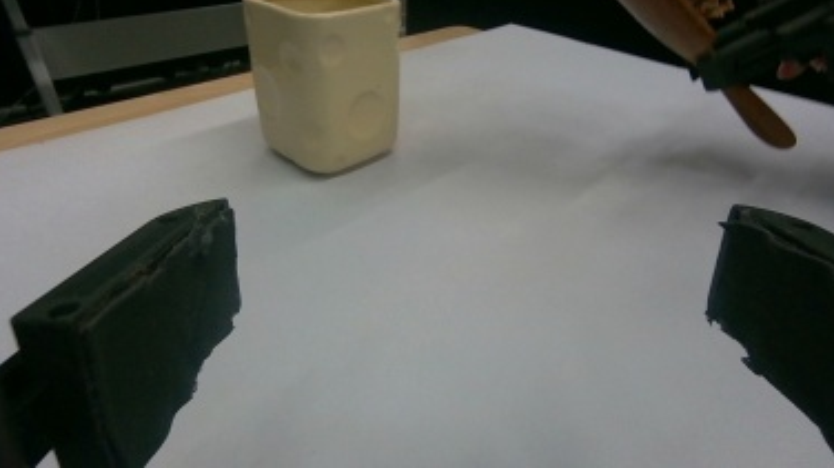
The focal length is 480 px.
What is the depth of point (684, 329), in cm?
23.7
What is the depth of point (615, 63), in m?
0.591
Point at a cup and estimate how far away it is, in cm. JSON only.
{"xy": [327, 74], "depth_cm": 29.1}
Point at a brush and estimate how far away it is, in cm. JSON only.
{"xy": [677, 3], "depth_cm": 28.4}
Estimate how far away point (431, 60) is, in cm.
56.3
